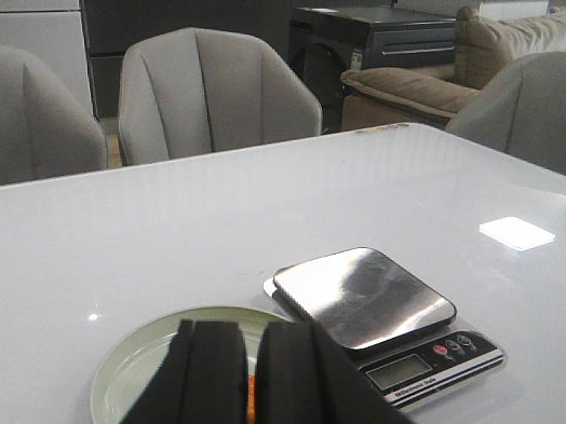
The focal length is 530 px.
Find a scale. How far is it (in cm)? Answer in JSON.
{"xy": [389, 320], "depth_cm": 48.3}
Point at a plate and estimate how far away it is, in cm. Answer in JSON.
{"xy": [130, 366], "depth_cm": 45.7}
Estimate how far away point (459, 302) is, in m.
0.57
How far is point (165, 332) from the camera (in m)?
0.49
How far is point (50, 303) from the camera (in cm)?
56.0
